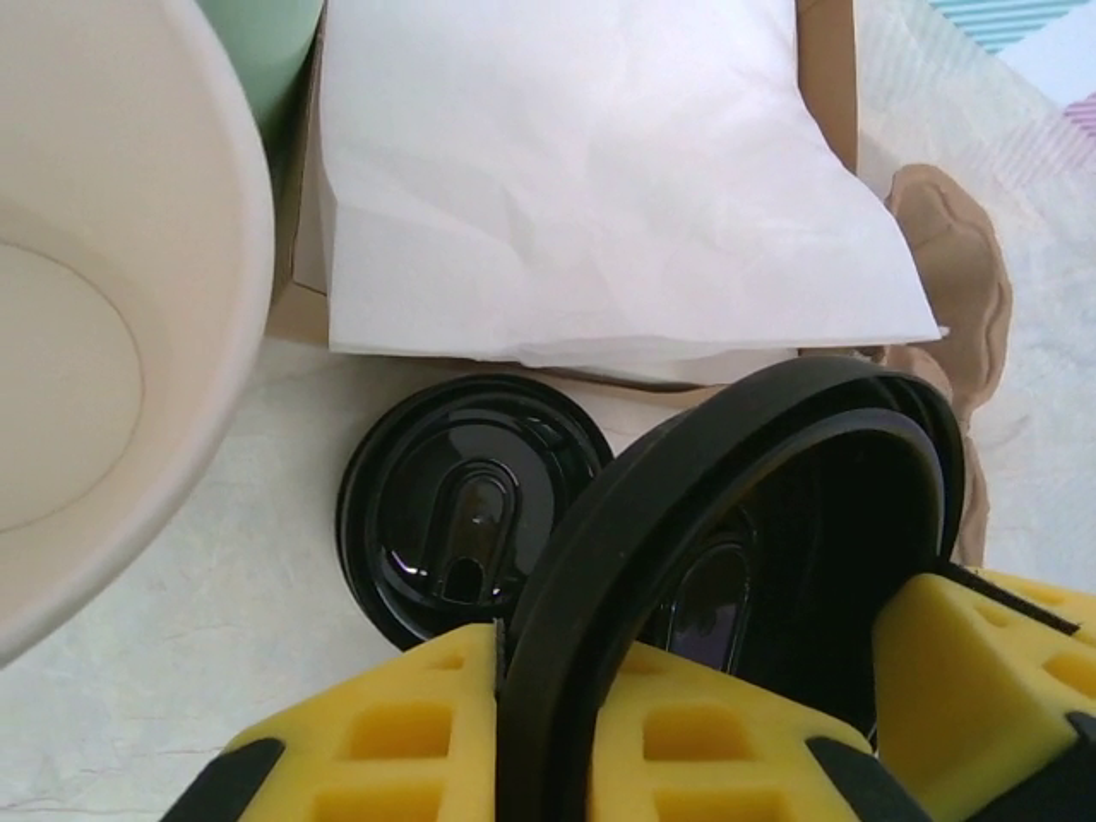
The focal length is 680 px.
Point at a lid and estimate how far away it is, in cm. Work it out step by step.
Location: (466, 475)
Edges: (374, 622), (531, 381)
Apparent span = sqrt((531 - 374)^2 + (622 - 381)^2) = 288 px
Actual span: about 8.3 cm
Distance = focal length * actual span / apparent span = 680 * 8.3 / 288 = 19.6 cm
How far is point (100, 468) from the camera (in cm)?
14.9
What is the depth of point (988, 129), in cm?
43.9
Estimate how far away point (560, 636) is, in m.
0.068
